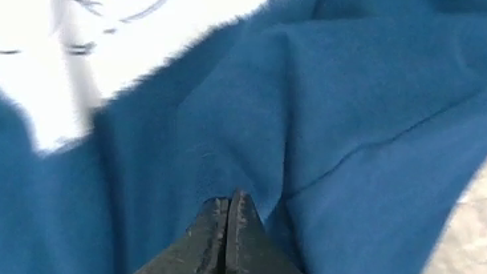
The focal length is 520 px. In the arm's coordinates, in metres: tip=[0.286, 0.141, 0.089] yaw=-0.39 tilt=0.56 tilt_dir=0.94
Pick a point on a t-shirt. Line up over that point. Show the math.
T-shirt: at (89, 29)
Spot straight below the gripper: (219, 157)
Error right in the image ≈ -0.044 m
Error up in the image ≈ 0.042 m
Image right, in the arm's axes = (cos(yaw), sin(yaw)) = (cos(-0.39), sin(-0.39)) = (0.925, -0.380)
Image up, in the arm's axes = (-sin(yaw), cos(yaw)) = (0.380, 0.925)
Move = error right · image right + error up · image up = -0.044 · (0.925, -0.380) + 0.042 · (0.380, 0.925) = (-0.025, 0.056) m
New position = tip + move = (0.286, 0.141) + (-0.025, 0.056) = (0.261, 0.197) m
Length of the move = √((-0.025)² + 0.056²) = 0.061 m
Already lined up (within 0.02 m)? 0.061 ≥ 0.02, so no
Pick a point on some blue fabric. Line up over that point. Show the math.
Blue fabric: at (354, 103)
Spot straight below the gripper: (219, 157)
Error right in the image ≈ 0.046 m
Error up in the image ≈ 0.019 m
Image right, in the arm's axes = (cos(yaw), sin(yaw)) = (cos(-0.39), sin(-0.39)) = (0.925, -0.380)
Image up, in the arm's axes = (-sin(yaw), cos(yaw)) = (0.380, 0.925)
Move = error right · image right + error up · image up = 0.046 · (0.925, -0.380) + 0.019 · (0.380, 0.925) = (0.050, 0.000) m
New position = tip + move = (0.286, 0.141) + (0.050, 0.000) = (0.336, 0.141) m
Length of the move = √(0.050² + 0.000²) = 0.050 m
Already lined up (within 0.02 m)? 0.050 ≥ 0.02, so no
